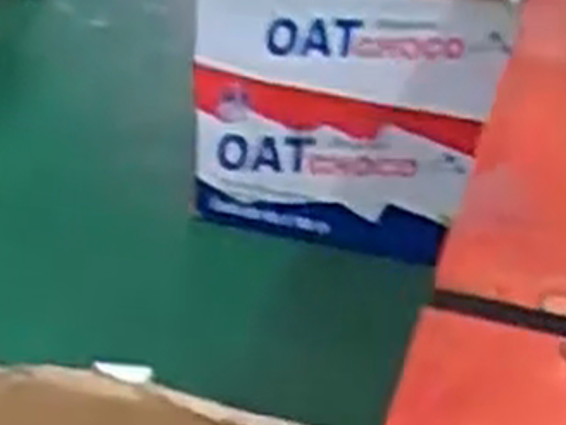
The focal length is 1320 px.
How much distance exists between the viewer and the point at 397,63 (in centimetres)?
182.8

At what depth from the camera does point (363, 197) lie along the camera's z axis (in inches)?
78.28

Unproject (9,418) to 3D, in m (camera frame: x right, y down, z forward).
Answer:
(-0.133, 0.103, 0.687)

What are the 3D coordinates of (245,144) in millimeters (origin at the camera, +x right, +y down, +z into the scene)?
(-52, -101, 2009)

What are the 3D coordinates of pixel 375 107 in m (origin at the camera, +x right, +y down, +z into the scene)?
(0.131, -0.148, 1.879)

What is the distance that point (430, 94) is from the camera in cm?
182.0

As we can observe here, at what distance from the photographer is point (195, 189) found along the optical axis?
6.921 feet

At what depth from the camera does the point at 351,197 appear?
199.3 cm

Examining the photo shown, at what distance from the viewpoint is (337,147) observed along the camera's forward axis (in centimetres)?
194.7

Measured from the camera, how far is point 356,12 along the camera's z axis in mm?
1802

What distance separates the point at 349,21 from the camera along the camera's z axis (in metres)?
1.823

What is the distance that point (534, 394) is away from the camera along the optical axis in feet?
1.781
